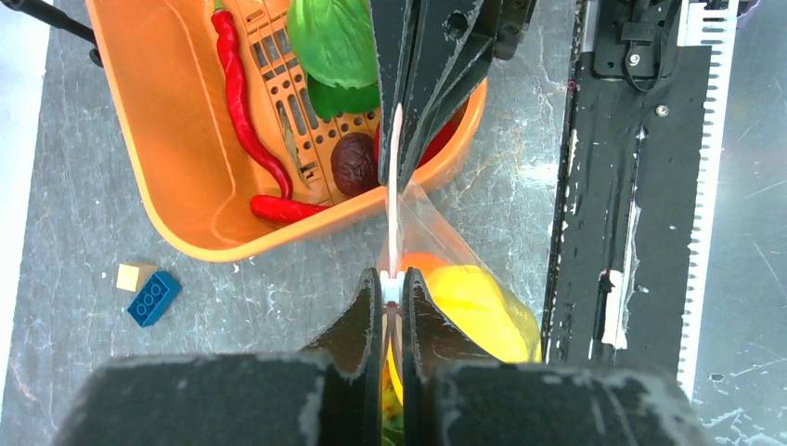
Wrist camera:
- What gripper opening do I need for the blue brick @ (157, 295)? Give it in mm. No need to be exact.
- About 38 mm.
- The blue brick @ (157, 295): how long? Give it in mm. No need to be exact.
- About 72 mm.
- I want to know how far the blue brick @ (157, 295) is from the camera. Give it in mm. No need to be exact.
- About 481 mm.
